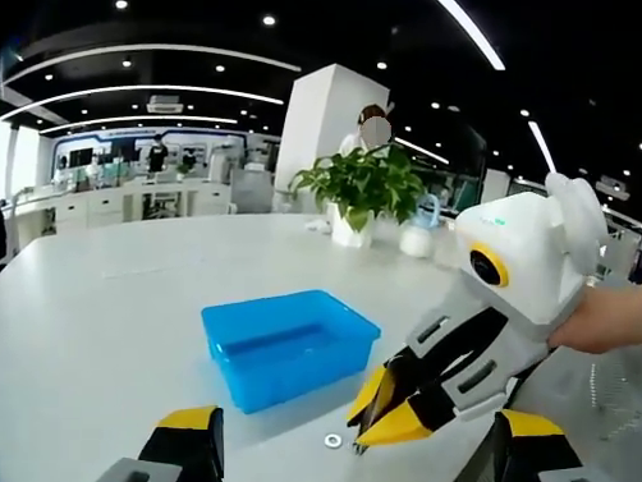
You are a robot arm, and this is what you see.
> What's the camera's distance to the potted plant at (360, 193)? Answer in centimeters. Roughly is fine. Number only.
74
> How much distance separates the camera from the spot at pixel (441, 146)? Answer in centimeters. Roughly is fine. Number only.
413
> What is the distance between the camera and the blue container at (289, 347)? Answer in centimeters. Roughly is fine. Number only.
31
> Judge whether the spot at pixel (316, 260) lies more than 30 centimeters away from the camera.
yep
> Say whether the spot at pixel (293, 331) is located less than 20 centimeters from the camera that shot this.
nope
